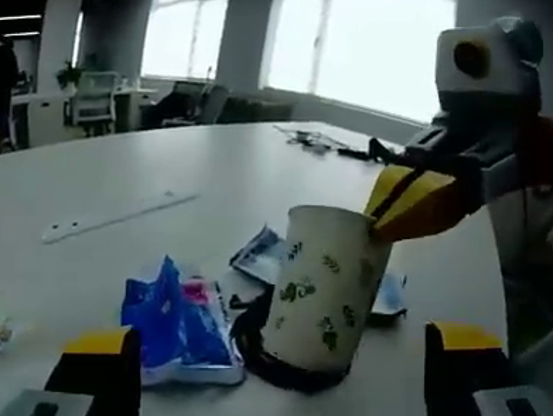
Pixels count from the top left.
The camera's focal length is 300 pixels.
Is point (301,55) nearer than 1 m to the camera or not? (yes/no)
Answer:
No.
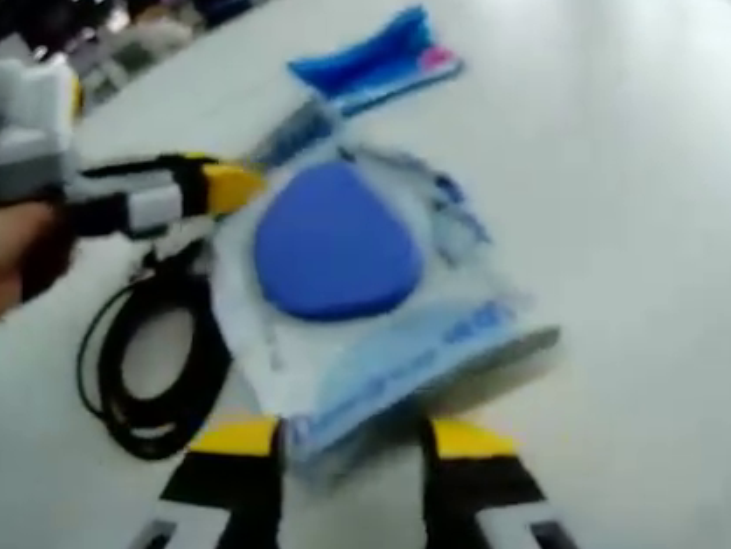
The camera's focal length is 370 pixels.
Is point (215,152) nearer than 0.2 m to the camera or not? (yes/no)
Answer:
No.
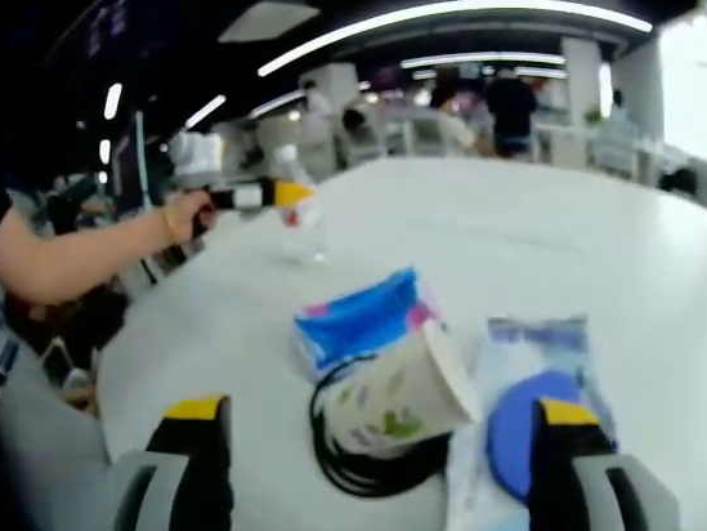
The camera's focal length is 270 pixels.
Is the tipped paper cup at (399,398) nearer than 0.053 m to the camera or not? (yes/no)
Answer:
No.
